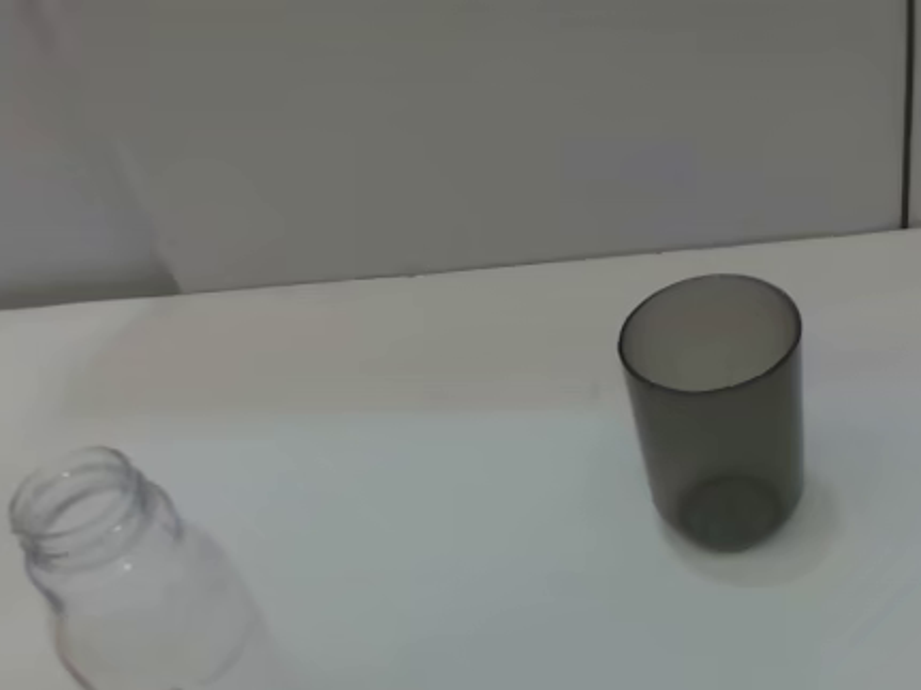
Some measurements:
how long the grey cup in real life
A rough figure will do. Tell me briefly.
Probably 12 centimeters.

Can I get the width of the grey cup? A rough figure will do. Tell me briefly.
Just about 7 centimeters.

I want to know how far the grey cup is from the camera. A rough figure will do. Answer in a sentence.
It's 48 centimeters away.

